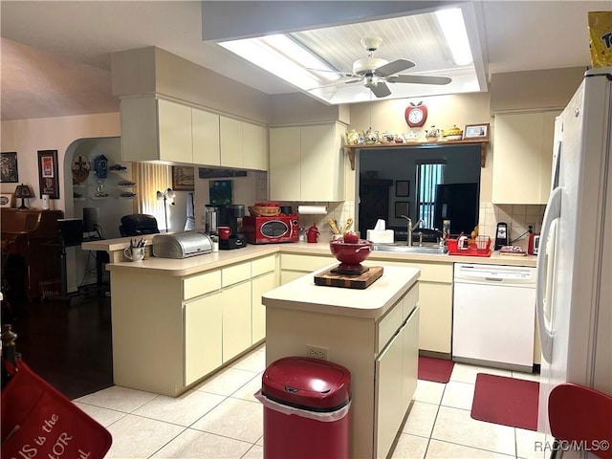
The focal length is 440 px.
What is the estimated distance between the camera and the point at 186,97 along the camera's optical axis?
3430 millimetres

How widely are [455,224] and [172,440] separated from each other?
3120mm

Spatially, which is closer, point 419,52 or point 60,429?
point 60,429

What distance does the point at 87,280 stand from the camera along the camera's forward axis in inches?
261

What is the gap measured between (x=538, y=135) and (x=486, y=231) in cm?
96

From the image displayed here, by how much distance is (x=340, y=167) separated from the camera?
15.2ft

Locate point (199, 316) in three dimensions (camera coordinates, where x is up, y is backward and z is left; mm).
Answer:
(-631, -3154, 768)

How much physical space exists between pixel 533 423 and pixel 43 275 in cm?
596

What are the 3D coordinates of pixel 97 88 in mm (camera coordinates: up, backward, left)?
(1464, -4543, 2169)

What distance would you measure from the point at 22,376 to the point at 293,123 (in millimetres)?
3865

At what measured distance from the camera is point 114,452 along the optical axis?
7.97 feet

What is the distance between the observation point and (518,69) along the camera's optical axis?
3613mm

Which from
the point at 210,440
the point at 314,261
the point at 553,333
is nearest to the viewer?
the point at 553,333

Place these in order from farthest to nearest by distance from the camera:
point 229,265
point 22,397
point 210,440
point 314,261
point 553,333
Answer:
point 314,261 → point 229,265 → point 210,440 → point 553,333 → point 22,397

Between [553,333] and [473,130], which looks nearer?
[553,333]

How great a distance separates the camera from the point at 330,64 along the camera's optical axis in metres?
3.20

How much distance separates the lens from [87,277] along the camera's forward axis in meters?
6.62

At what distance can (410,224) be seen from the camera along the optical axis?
439 centimetres

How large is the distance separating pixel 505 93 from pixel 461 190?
958mm

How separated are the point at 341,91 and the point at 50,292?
15.8 ft

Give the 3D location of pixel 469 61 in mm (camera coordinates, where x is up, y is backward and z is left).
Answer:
(1146, -2988, -1120)

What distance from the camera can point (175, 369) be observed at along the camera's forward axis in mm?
3037

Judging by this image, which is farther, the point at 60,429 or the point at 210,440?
the point at 210,440
